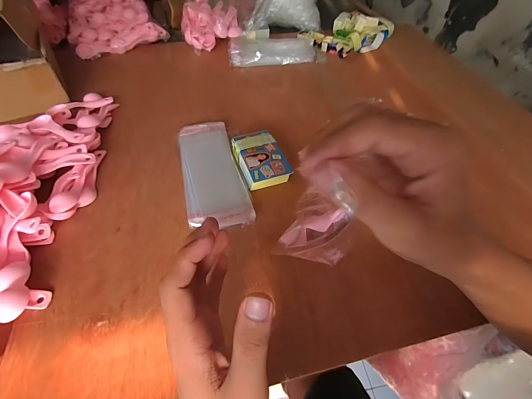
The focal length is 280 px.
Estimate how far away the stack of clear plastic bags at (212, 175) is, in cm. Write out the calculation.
Opposite edges: (205, 123), (223, 228)
Physical size ≈ 16.5 cm
Size in pixels = √((223 - 205)² + (228 - 123)²) = 107 px
Depth = focal length × physical size / size in pixels = 280 × 16.5 / 107 = 43.2 cm
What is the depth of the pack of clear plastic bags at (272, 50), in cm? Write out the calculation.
Opposite edges: (228, 52), (316, 52)
Physical size ≈ 21.4 cm
Size in pixels = 316 - 228 = 88 px
Depth = focal length × physical size / size in pixels = 280 × 21.4 / 88 = 68.1 cm
